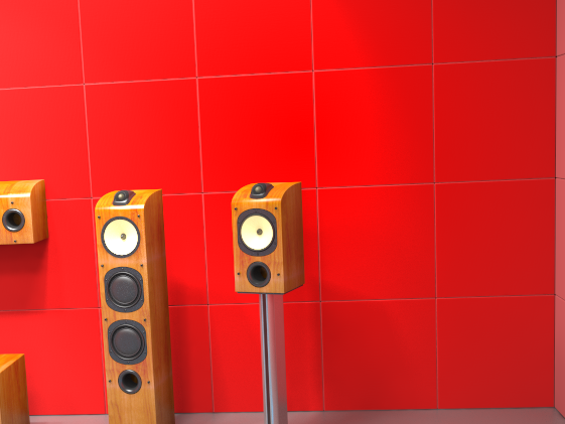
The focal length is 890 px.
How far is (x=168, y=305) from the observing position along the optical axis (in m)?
3.97

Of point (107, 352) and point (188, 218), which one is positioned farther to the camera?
point (188, 218)

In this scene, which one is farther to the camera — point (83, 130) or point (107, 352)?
point (83, 130)

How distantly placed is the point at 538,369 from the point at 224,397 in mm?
1383

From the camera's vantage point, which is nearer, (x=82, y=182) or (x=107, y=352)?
(x=107, y=352)

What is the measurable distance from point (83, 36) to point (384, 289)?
1.71 meters

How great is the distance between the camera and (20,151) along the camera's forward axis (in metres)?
3.93

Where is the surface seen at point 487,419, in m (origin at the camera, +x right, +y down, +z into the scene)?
(0.87, 0.88, 3.83)

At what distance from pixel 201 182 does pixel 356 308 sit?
34.5 inches

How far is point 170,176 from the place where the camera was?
12.9 ft

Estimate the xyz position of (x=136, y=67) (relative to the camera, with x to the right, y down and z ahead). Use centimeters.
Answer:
(-64, -63, 389)

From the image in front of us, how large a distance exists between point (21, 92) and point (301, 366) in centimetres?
174

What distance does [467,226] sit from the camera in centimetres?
391

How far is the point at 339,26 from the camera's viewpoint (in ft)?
12.7

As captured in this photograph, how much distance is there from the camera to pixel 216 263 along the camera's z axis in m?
3.95

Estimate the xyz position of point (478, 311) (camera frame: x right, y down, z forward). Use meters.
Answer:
(0.85, 0.44, 3.95)

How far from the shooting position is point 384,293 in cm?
395

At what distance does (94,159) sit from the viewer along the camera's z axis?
3926mm

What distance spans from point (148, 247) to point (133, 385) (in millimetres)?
572

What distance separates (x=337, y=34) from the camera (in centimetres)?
386

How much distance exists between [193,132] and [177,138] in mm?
76
